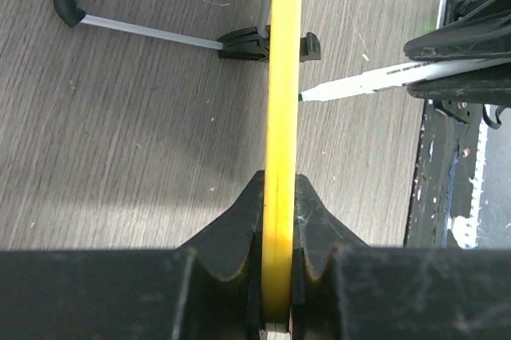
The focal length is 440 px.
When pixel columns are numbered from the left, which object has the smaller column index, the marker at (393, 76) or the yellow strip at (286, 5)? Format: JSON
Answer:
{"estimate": "the yellow strip"}
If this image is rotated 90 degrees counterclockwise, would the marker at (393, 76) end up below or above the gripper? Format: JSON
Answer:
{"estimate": "above"}
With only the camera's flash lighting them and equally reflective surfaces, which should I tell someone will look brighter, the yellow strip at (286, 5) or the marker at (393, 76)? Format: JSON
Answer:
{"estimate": "the yellow strip"}
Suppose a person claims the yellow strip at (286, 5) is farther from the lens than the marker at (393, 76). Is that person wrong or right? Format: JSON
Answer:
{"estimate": "wrong"}
